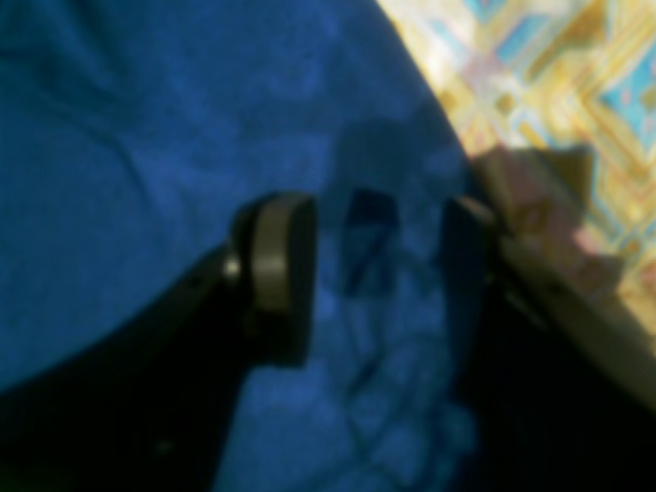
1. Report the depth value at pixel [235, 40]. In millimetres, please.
162
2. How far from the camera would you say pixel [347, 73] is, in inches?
6.2
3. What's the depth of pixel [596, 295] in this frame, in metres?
0.154
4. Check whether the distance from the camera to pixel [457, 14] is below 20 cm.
yes
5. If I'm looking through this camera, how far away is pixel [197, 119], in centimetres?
17.1
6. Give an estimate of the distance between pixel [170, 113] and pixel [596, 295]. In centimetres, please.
18.6
